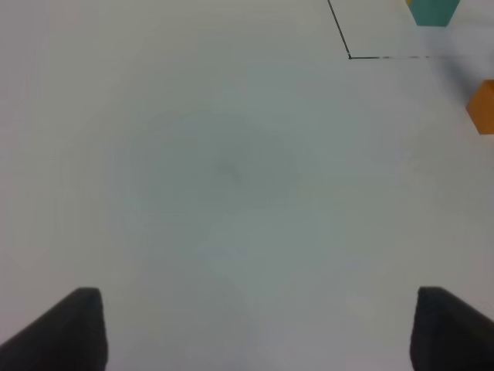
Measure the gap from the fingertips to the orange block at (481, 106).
Close to 440 mm.
